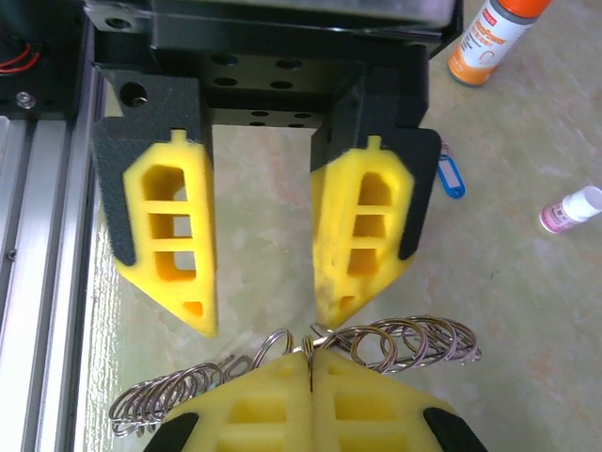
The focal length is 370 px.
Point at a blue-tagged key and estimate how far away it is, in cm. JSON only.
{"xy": [448, 171], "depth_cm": 36.3}
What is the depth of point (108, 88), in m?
0.34
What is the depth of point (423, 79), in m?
0.10
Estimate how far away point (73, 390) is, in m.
0.24
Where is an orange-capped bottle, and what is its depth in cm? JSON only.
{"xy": [502, 21], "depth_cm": 35.1}
